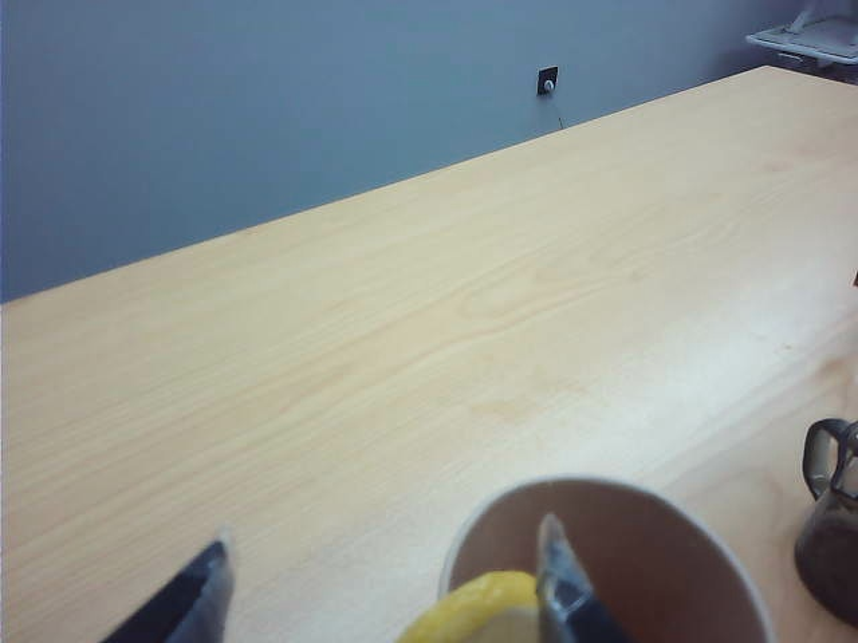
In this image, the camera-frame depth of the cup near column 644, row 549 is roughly 16.9 centimeters.
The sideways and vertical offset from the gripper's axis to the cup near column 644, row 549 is 6.5 centimeters right and 5.8 centimeters down.
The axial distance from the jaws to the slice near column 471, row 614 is 0.8 centimeters.
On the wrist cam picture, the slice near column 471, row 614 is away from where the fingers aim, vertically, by 2.3 centimeters down.
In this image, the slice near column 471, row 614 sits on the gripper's right.
